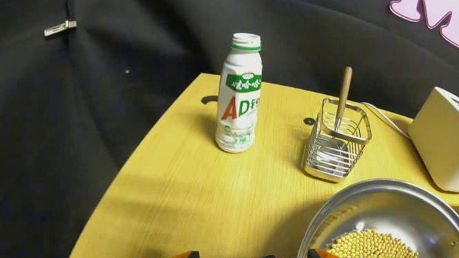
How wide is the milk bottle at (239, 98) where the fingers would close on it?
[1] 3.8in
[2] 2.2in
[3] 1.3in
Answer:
2
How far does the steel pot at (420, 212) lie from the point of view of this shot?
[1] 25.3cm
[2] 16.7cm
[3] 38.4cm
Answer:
1
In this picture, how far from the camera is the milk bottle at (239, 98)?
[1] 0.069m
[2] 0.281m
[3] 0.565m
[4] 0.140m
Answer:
2
